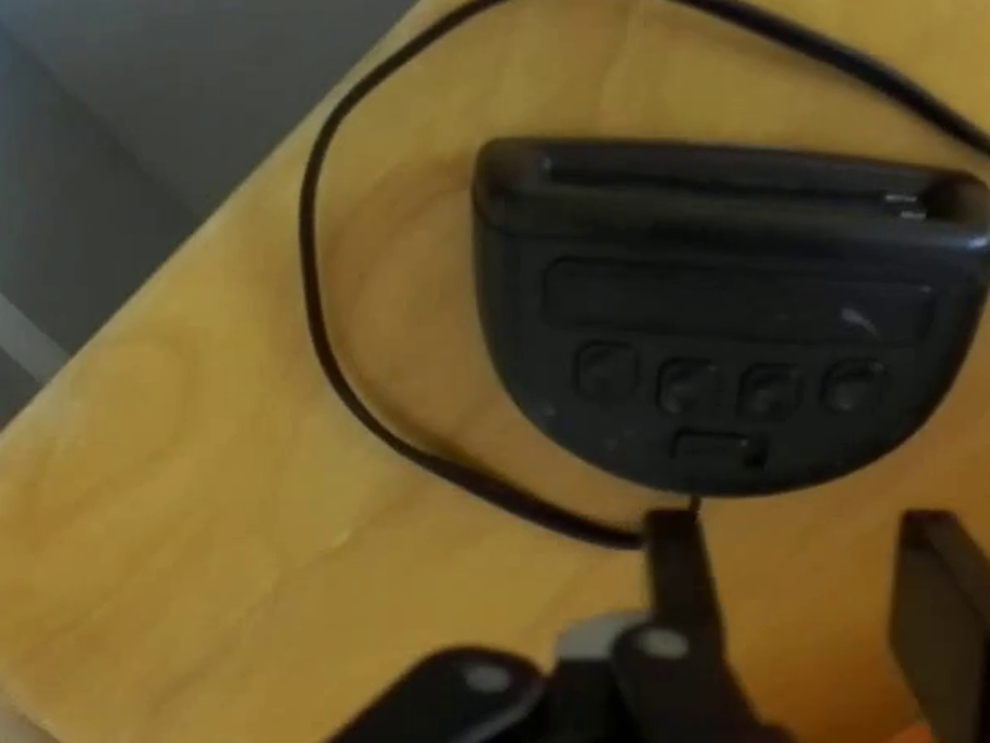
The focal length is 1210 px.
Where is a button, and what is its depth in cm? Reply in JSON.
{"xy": [768, 391], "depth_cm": 22.3}
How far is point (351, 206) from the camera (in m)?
0.25
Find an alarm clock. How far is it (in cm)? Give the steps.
Location: (735, 318)
Endpoints: (478, 305), (973, 337)
Apparent size = √((973 − 478)² + (337 − 305)²) = 496 px
Physical size ≈ 9.2 cm
Distance from the camera = focal length × physical size / apparent size = 1210 × 9.2 / 496 = 22.4 cm
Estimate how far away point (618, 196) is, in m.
0.22
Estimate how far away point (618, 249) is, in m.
0.22
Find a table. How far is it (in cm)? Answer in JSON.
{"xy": [201, 524], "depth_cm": 27.7}
